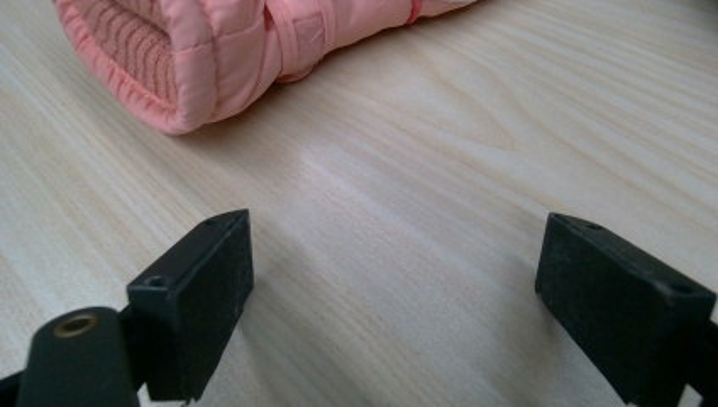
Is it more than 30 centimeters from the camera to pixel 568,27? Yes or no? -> no
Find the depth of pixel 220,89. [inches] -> about 4.1 inches
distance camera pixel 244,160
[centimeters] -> about 12.6 centimeters
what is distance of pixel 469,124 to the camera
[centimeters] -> about 13.2 centimeters
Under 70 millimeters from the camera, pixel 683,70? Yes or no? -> no
